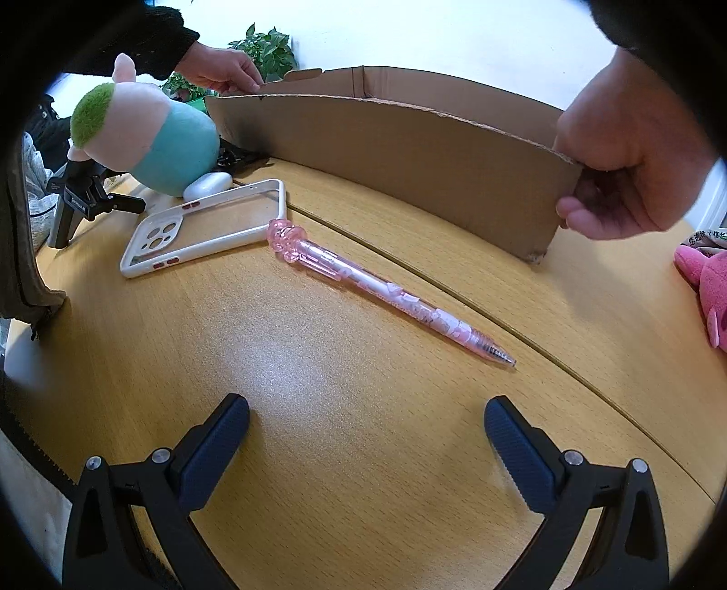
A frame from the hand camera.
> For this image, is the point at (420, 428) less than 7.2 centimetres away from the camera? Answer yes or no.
no
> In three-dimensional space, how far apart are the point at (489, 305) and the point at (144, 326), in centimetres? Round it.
About 22 centimetres apart.
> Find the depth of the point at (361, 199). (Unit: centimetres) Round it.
About 21 centimetres from the camera.
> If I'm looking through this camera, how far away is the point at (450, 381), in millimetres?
Around 126 millimetres.
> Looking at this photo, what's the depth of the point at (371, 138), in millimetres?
I'd estimate 178 millimetres.
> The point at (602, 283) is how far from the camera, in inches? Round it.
The depth is 6 inches.
